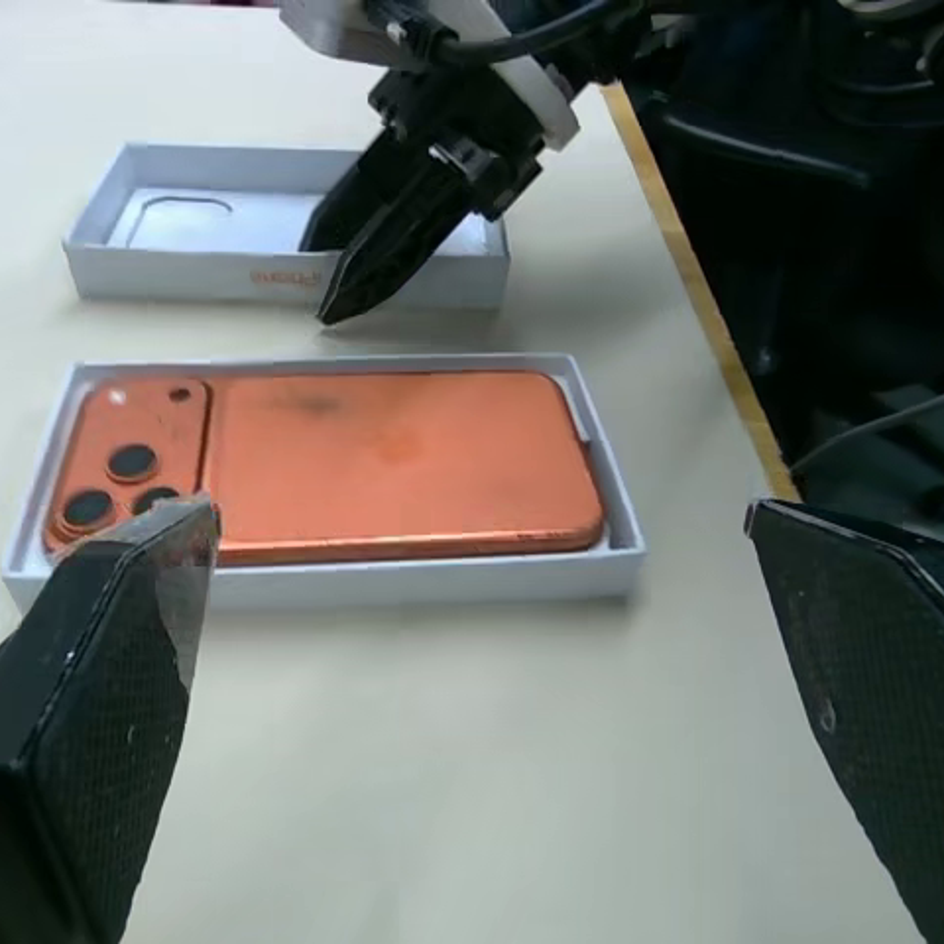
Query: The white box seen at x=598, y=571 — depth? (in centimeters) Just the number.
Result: 21.3
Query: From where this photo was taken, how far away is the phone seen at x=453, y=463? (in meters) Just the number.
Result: 0.234
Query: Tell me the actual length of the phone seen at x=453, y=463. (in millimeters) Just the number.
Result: 157
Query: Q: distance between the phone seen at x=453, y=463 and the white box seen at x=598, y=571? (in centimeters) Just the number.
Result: 5.3
